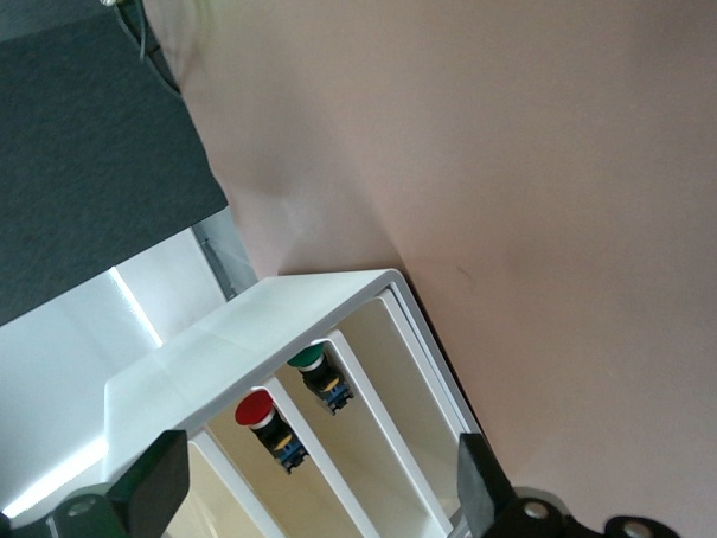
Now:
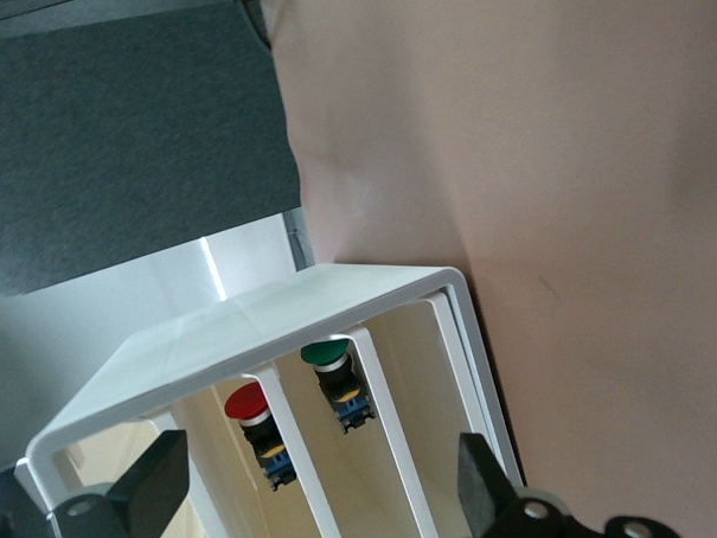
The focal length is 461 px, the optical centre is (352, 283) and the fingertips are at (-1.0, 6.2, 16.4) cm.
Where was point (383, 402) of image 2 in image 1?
[363, 384]
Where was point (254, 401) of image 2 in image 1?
[260, 407]
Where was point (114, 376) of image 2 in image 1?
[131, 416]
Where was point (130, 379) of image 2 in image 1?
[156, 414]
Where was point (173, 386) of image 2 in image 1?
[205, 409]
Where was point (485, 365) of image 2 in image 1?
[432, 341]
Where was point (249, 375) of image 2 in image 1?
[258, 386]
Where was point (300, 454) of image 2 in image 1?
[311, 440]
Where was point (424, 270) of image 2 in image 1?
[371, 274]
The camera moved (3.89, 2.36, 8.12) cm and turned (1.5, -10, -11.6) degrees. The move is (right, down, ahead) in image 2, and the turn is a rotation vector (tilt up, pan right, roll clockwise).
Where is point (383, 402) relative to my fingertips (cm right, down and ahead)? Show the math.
Match in image 1: (363, 384)
Lens distortion: small
With the camera's turn undone = (363, 384) rotated by (-1.5, 10, 11.6) degrees = (422, 407)
Parallax in x = 422 - 383 = 39 px
Pixels from centre = 422 - 352 = 70 px
Depth = (focal length * move right - pixels from centre * move ahead) / parallax = (461 * 3.89 - 70 * 8.12) / 39 = (1793.29 - 568.4) / 39 = 1224.89 / 39 = 31.4 cm
Right of the camera = (x - centre x) * depth / focal length = (383 - 352) * 31.4 / 461 = 2.1 cm
Down from the camera = (y - centre y) * depth / focal length = (402 - 283) * 31.4 / 461 = 8.1 cm
Offset = (right, down, depth) - fingertips = (2.1, 8.1, 31.4) - (-1.0, 6.2, 16.4) = (3.1, 1.9, 15.0) cm
Between the fingers? no
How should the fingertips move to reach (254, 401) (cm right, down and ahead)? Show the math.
Match in image 1: (260, 407)
Lens distortion: small
With the camera's turn undone = (260, 407) rotated by (-1.5, 10, 11.6) degrees = (317, 404)
Parallax in x = 317 - 254 = 63 px
Pixels from centre = 317 - 352 = -35 px
Depth = (focal length * move right - pixels from centre * move ahead) / parallax = (461 * 3.89 - (-35) * 8.12) / 63 = (1793.29 - (-284.2)) / 63 = 2077.49 / 63 = 33.0 cm
Right of the camera = (x - centre x) * depth / focal length = (254 - 352) * 33.0 / 461 = -7.0 cm
Down from the camera = (y - centre y) * depth / focal length = (401 - 283) * 33.0 / 461 = 8.4 cm
Offset = (right, down, depth) - fingertips = (-7.0, 8.4, 33.0) - (-1.0, 6.2, 16.4) = (-6.0, 2.2, 16.6) cm
Between the fingers? no
